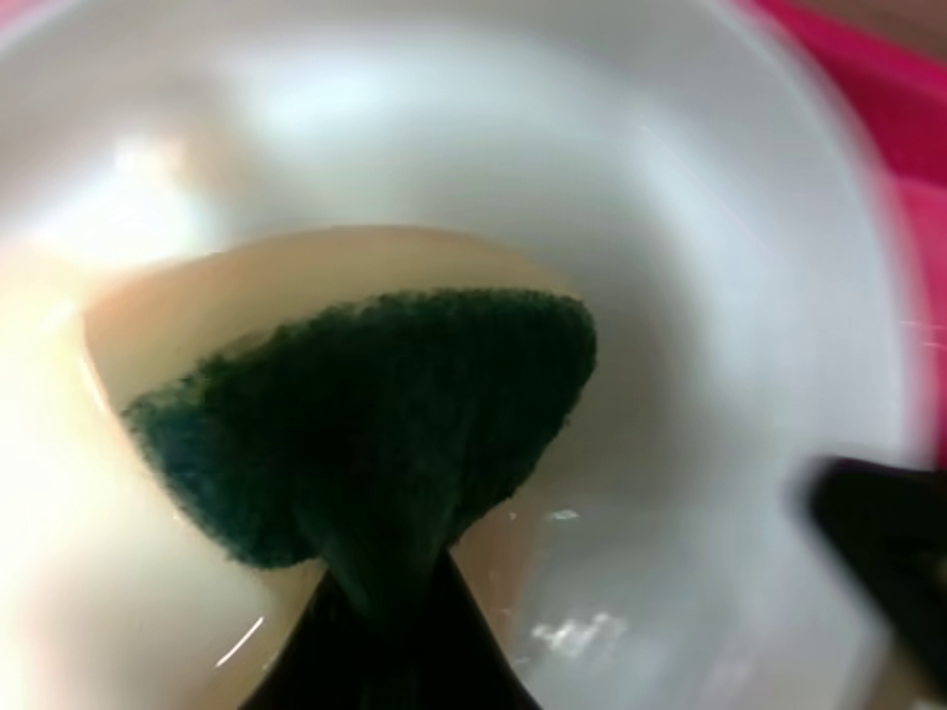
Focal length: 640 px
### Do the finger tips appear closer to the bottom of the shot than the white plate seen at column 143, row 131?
yes

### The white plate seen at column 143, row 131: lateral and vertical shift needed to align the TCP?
1.3 inches left / 2.4 inches up

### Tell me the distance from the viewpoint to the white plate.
~3.5 inches

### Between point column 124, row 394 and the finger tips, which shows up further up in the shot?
point column 124, row 394

